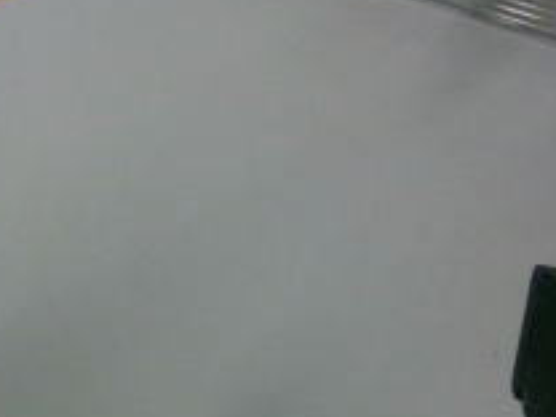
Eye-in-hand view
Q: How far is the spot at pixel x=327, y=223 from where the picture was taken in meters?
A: 0.254
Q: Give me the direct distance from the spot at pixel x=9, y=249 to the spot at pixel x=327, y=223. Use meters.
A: 0.135
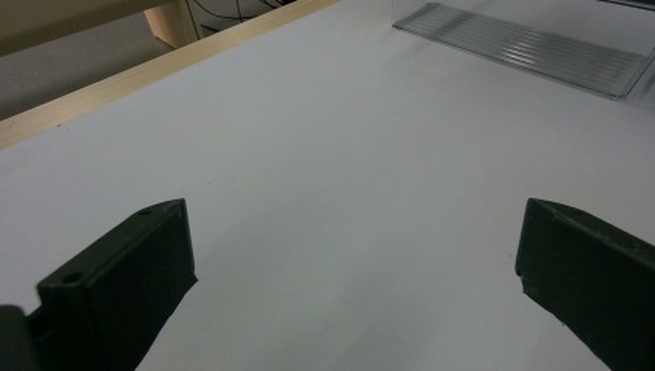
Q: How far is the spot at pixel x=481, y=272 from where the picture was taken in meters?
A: 0.197
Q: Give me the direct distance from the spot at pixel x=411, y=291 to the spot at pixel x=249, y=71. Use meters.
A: 0.278
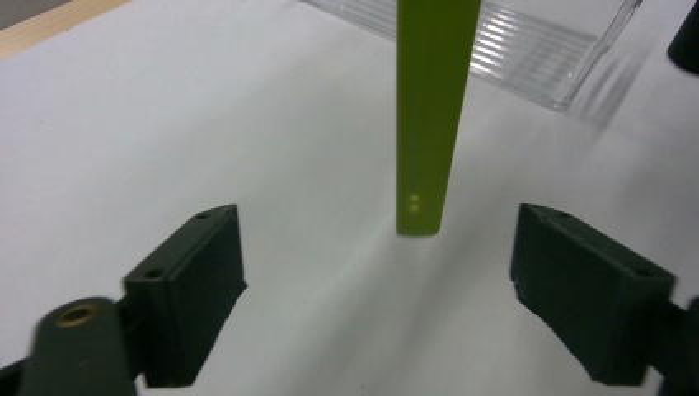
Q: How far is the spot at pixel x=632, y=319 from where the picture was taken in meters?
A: 0.063
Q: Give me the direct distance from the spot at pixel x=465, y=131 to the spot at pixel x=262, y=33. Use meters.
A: 0.184
